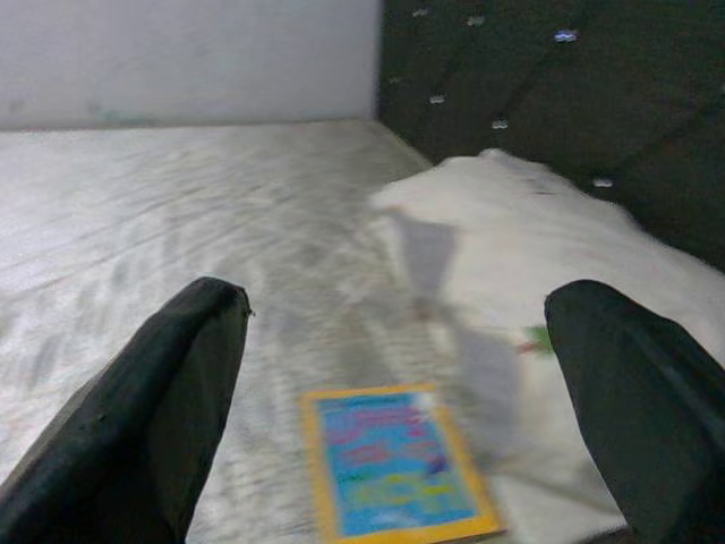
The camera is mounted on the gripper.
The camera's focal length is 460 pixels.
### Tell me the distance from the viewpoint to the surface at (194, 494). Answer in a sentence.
The distance from the camera to the surface at (194, 494) is 74 mm.

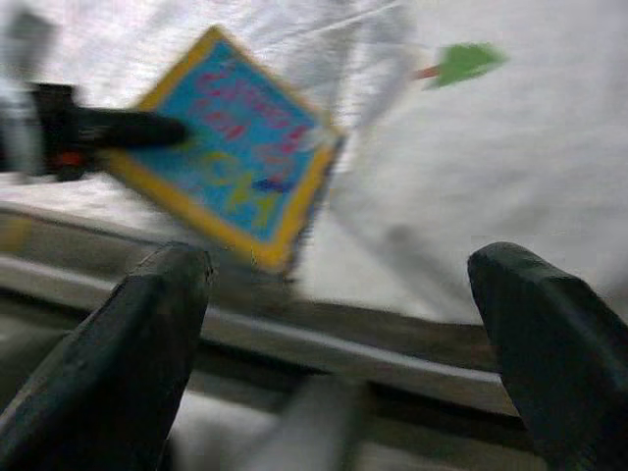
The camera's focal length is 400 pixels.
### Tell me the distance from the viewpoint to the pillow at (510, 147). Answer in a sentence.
The distance from the camera to the pillow at (510, 147) is 228 mm.

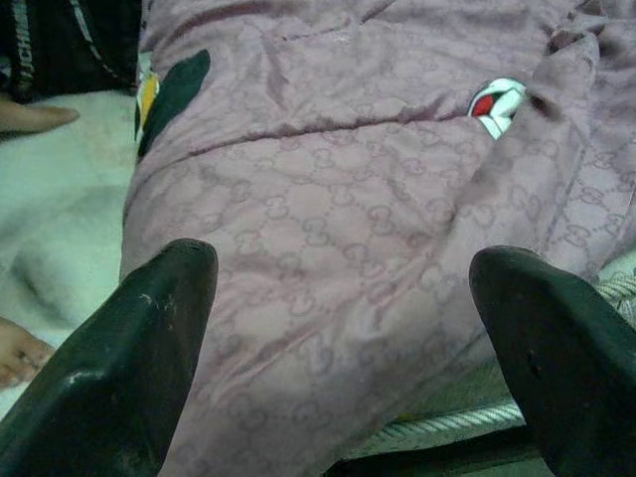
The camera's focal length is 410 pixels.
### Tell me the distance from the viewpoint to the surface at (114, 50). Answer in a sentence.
The distance from the camera to the surface at (114, 50) is 898 mm.

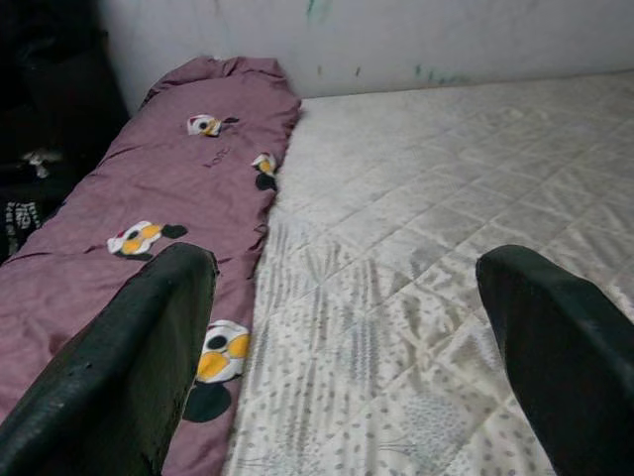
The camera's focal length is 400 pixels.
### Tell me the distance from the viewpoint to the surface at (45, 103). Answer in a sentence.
The distance from the camera to the surface at (45, 103) is 1010 mm.

